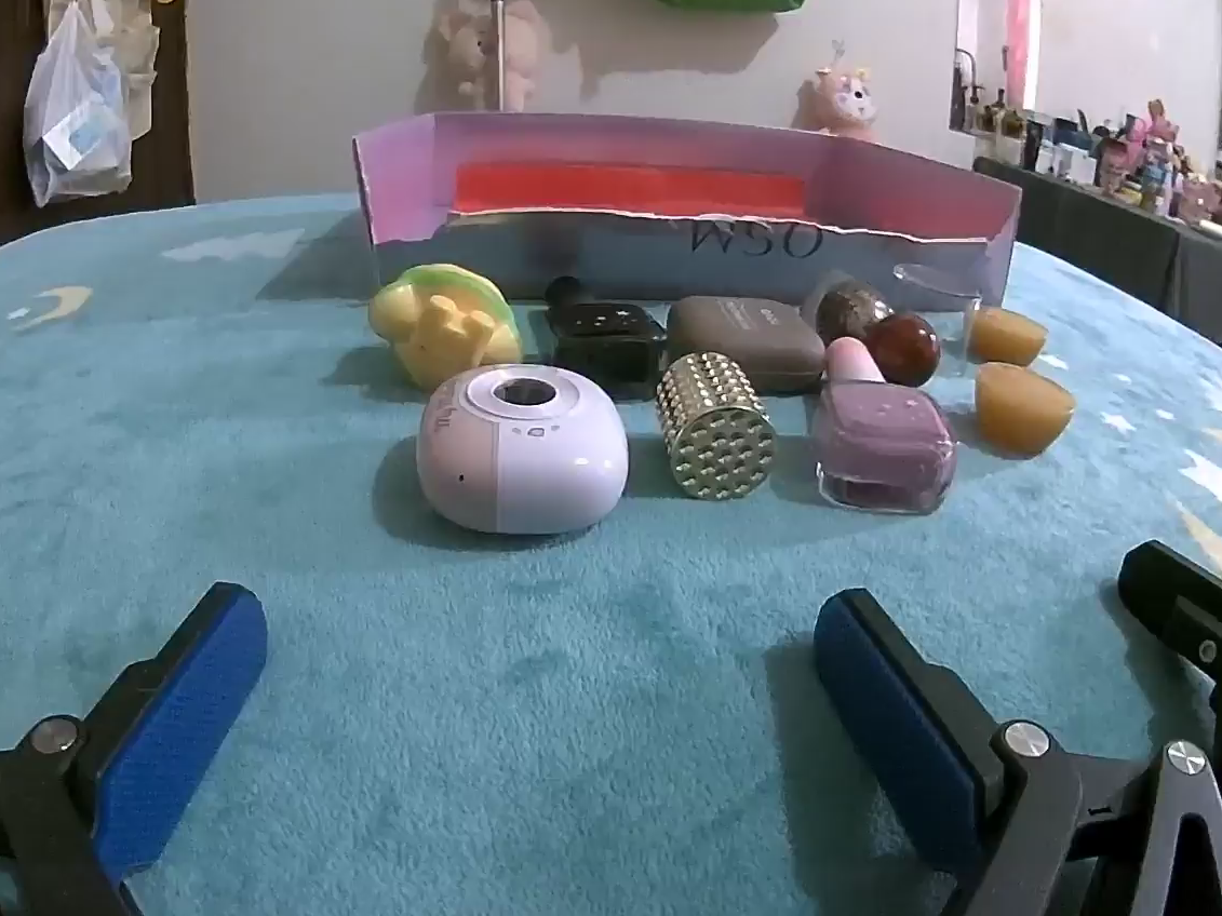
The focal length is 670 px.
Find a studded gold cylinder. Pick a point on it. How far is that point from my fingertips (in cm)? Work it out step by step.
Where the fingertips would meet: pixel (535, 578), depth ≈ 13.1 cm
Studded gold cylinder: pixel (719, 439), depth ≈ 14.6 cm
Forward = object depth - fingertip depth = 14.6 - 13.1 = 1.5 cm
Right of the fingertips ≈ 4.1 cm
Down from the fingertips ≈ -2.7 cm
Straight-line distance = √(forward² + right² + down²) = √(1.5² + 4.1² + (-2.7)²) = 5.1 cm
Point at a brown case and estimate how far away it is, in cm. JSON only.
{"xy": [779, 351], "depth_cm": 19.5}
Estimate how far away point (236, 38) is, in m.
1.167
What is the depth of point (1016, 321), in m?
0.232
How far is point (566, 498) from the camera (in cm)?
13.1
